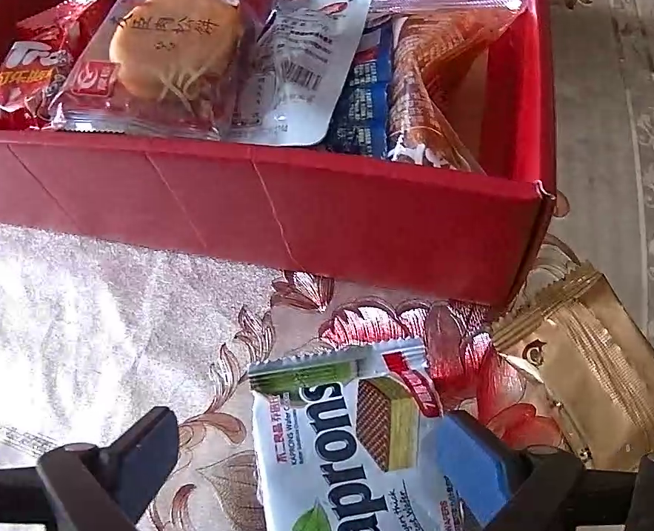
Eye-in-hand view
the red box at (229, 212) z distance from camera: 0.181m.
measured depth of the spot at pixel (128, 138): 0.162m.
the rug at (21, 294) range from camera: 0.224m.
